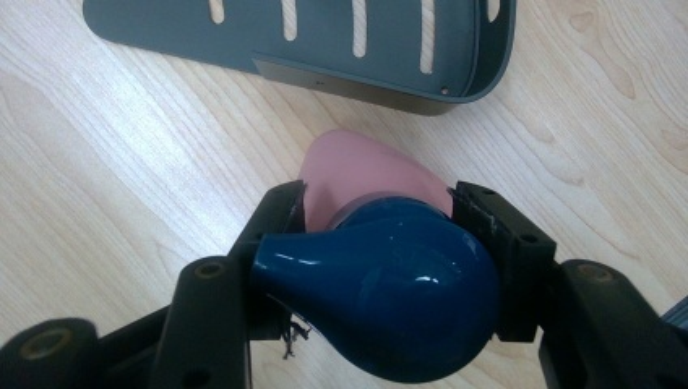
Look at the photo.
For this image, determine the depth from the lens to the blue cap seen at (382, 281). 0.072 m.
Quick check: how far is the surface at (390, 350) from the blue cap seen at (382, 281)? 0.015 m.
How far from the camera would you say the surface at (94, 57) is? 0.195 m.
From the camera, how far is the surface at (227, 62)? 0.200 m.
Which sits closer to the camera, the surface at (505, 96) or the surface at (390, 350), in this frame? The surface at (390, 350).
